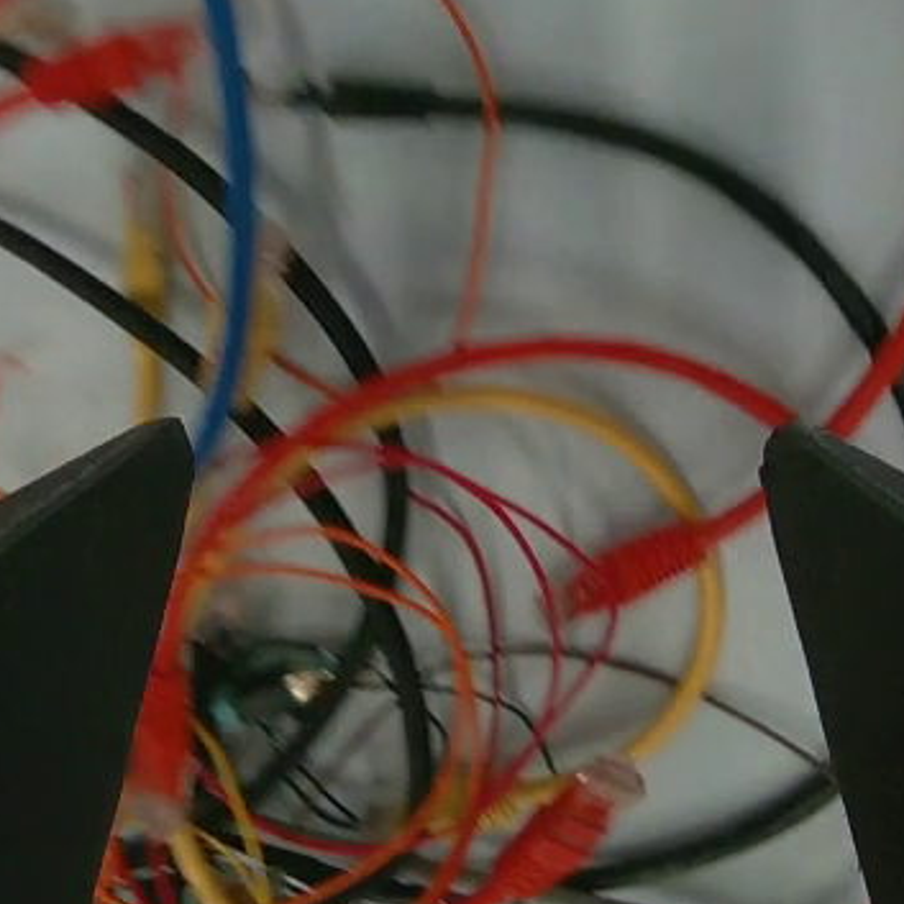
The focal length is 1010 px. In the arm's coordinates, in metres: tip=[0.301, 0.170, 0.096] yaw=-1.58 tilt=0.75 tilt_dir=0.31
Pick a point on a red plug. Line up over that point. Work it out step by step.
Red plug: pixel (661, 554)
Where the gripper would land: (574, 344)
Gap right in the picture: about 0.020 m
Gap up in the picture: about -0.047 m
Picture right, in the arm's axes = (cos(yaw), sin(yaw)) = (cos(-1.58), sin(-1.58)) = (-0.009, -1.000)
Picture up, in the arm's axes = (-sin(yaw), cos(yaw)) = (1.000, -0.009)
Move = gap right * picture right + gap up * picture up = 0.020 * (-0.009, -1.000) + (-0.047) * (1.000, -0.009) = (-0.047, -0.020) m
Goal = tip + move = (0.301, 0.170) + (-0.047, -0.020) = (0.254, 0.150) m
Length of the move = sqrt((-0.047)^2 + (-0.020)^2) = 0.051 m
Lined up already (within 0.02 m)? 0.051 >= 0.02, so no
